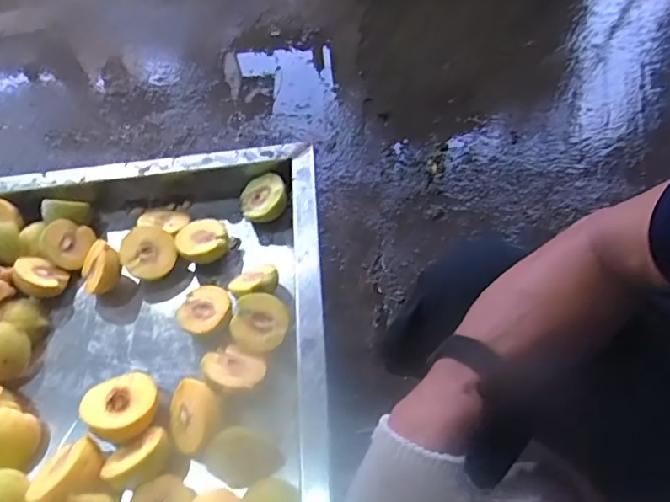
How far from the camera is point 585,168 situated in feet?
3.817

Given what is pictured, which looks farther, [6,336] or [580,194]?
[580,194]

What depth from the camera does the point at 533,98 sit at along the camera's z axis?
1.584 m

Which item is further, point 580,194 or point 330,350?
point 580,194

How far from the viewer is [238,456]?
45.7 centimetres

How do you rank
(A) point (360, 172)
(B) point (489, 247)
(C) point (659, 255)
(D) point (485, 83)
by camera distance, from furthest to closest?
(D) point (485, 83) → (A) point (360, 172) → (B) point (489, 247) → (C) point (659, 255)

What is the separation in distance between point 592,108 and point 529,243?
411mm

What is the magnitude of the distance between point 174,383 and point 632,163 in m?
1.064

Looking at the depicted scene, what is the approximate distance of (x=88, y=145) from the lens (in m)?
1.502

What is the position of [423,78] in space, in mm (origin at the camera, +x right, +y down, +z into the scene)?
(253, -492, 1508)

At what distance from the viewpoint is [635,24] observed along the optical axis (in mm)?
1389

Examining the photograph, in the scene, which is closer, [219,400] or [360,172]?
[219,400]

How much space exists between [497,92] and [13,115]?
1366 mm

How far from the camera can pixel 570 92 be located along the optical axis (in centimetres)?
129.0

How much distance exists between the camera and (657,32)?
136.4 centimetres

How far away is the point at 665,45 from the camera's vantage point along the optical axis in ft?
4.373

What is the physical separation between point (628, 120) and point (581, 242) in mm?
1016

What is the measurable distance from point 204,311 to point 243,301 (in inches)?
1.67

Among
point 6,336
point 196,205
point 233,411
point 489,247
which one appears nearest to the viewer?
point 233,411

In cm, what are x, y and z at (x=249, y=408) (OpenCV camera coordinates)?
(-7.7, 14.2, 47.5)

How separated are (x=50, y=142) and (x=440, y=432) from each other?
1514mm

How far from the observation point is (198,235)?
602mm

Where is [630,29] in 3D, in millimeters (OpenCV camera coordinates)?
(773, -578, 1381)
